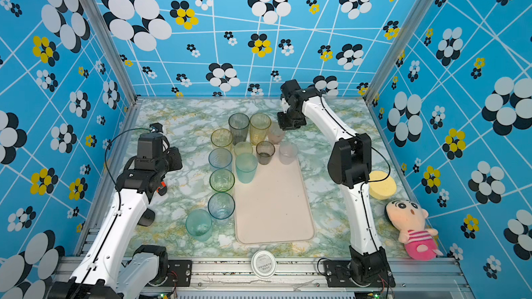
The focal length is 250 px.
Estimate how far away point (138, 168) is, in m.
0.599
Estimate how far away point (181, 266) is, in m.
0.762
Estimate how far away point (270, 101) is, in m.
1.223
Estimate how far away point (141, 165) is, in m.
0.598
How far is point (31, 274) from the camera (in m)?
0.671
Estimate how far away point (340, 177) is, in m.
0.630
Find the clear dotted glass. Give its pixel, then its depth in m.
(287, 152), 1.009 m
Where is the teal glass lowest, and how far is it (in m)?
(199, 224), 0.843 m
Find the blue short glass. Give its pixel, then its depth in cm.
(219, 158), 92.9 cm
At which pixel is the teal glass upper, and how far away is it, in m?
(247, 165), 0.939 m
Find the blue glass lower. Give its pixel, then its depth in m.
(220, 208), 0.860 m
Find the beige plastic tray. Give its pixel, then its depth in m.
(269, 208), 0.877 m
